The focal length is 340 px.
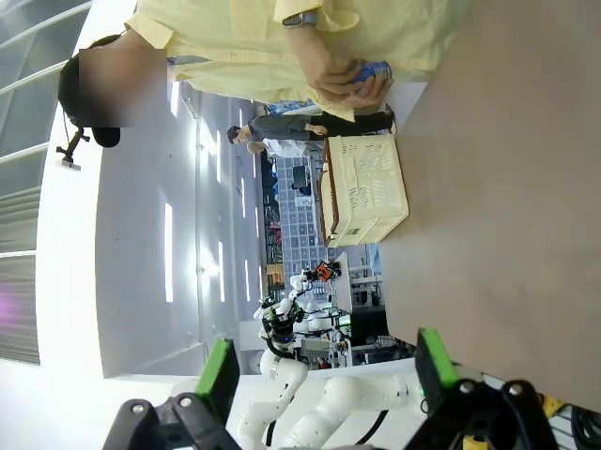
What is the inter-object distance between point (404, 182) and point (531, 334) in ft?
1.962

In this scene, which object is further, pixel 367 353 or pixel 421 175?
pixel 367 353

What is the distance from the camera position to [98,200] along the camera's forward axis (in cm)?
216.7

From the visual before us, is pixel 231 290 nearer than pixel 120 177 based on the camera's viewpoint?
No

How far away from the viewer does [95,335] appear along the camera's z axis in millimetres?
1975

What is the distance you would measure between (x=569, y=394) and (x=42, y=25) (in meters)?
4.895

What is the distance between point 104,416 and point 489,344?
7.965 feet

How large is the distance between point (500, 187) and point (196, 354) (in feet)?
13.011

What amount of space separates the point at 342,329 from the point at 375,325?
1.743ft

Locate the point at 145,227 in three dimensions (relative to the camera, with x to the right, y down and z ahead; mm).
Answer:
(-1426, -60, 2896)

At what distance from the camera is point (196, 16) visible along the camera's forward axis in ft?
1.777

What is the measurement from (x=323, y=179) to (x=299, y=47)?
2.417ft

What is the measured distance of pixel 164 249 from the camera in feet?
10.750

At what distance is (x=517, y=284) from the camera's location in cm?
42.4

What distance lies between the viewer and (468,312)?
23.18 inches

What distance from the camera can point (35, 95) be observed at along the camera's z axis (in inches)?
102.82

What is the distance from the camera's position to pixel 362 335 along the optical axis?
332.5cm

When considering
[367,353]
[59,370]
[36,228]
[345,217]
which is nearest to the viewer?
[345,217]

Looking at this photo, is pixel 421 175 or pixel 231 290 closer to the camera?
pixel 421 175

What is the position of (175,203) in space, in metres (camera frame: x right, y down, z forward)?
(-1.402, -0.336, 3.615)

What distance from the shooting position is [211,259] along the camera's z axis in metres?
4.716

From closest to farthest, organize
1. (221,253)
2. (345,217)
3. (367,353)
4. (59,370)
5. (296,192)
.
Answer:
(345,217)
(59,370)
(367,353)
(221,253)
(296,192)

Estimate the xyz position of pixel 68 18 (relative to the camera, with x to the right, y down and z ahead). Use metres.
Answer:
(-2.730, -2.537, 2.709)
